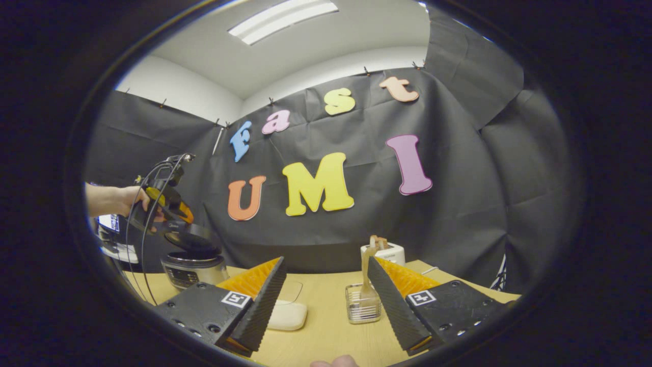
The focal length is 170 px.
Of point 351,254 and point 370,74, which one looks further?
point 370,74

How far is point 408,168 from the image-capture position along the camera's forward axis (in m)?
0.678

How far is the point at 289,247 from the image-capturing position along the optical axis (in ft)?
2.547

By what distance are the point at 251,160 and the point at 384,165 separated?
33.45 inches

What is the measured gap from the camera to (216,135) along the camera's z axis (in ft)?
4.009

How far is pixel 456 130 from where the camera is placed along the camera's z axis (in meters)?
0.603

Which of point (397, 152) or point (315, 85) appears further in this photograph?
point (315, 85)

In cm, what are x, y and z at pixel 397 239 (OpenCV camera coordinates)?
(32.2, 27.4, 66.5)

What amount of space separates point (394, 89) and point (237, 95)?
2.385 m

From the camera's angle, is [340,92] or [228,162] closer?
[340,92]

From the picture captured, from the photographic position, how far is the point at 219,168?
1.089m

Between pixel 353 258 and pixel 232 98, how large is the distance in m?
2.724

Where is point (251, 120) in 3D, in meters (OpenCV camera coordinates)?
(-0.642, -0.651, 1.169)

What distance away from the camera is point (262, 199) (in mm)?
899

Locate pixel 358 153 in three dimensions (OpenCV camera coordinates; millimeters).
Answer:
(159, -193, 793)

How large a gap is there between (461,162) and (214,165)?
1.689 meters

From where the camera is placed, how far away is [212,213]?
96.6cm

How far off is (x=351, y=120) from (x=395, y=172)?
436 millimetres

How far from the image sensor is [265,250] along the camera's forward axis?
805mm

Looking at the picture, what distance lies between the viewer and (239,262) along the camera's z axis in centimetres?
84.3

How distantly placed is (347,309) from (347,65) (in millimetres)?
2455

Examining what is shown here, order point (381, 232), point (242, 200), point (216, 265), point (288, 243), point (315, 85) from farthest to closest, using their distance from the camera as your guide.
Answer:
1. point (315, 85)
2. point (242, 200)
3. point (288, 243)
4. point (381, 232)
5. point (216, 265)

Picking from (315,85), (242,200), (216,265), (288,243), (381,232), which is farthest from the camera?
(315,85)
